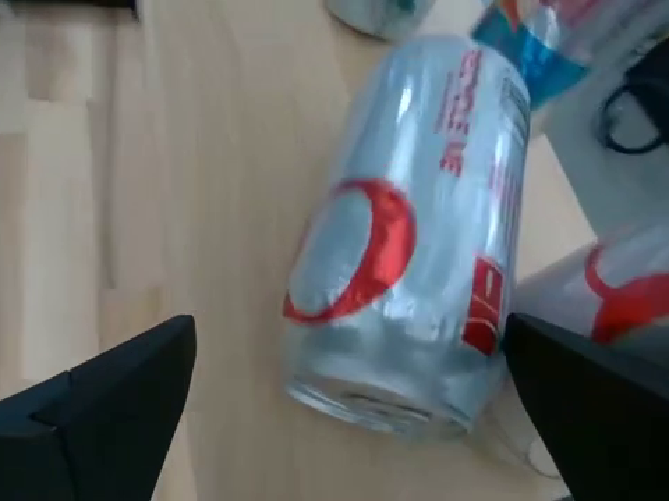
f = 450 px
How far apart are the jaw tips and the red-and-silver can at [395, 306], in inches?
Approximately 0.5 in.
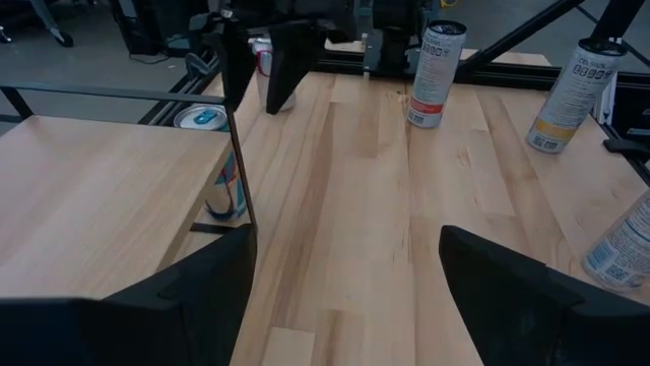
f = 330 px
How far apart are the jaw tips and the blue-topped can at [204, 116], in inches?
Approximately 10.8 in.
